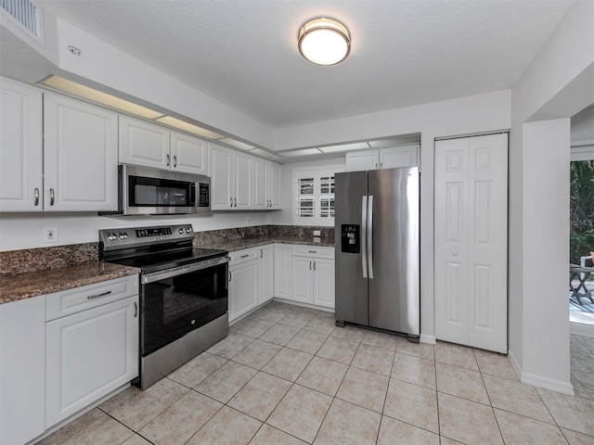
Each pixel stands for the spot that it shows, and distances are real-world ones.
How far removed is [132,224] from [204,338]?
129cm

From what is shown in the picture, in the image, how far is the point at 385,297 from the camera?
112 inches

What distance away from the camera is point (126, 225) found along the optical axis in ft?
8.04

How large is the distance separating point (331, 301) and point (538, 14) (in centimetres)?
308

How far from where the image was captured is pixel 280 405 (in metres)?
1.83

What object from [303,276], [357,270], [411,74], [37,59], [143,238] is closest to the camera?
[37,59]

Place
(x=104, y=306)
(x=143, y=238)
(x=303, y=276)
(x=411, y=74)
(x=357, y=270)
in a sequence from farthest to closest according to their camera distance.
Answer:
(x=303, y=276) > (x=357, y=270) > (x=143, y=238) > (x=411, y=74) > (x=104, y=306)

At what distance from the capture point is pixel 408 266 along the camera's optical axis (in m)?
2.72

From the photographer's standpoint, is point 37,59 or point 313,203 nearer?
point 37,59

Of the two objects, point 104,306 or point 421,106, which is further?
point 421,106

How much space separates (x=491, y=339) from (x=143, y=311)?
10.1ft

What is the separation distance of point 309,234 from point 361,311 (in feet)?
4.99

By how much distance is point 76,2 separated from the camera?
1424mm

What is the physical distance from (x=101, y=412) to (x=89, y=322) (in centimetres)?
63

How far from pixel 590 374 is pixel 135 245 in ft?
13.5

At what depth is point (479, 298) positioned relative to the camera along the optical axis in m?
2.54

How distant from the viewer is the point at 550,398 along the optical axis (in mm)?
1907

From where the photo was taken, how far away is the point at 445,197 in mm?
2635

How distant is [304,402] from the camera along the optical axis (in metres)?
1.86

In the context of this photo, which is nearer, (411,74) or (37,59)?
(37,59)

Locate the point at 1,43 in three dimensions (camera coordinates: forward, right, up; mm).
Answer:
(1306, -1474, 895)

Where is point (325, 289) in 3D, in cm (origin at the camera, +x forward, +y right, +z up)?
(344, 37, -88)

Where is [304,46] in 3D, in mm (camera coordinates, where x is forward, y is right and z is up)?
(1634, 49, 1097)
